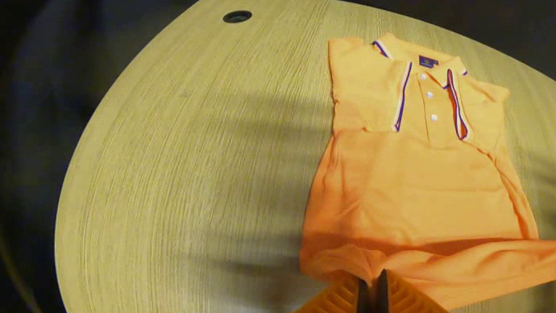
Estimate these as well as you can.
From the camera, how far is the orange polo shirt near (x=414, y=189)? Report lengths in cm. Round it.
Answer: roughly 26 cm
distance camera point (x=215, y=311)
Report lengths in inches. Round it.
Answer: roughly 9 in
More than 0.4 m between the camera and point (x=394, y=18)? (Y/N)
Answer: Y
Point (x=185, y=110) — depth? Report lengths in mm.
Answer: roughly 339 mm
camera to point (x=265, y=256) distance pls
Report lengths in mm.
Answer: roughly 243 mm
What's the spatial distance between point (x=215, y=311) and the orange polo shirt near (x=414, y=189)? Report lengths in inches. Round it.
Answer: roughly 11 in
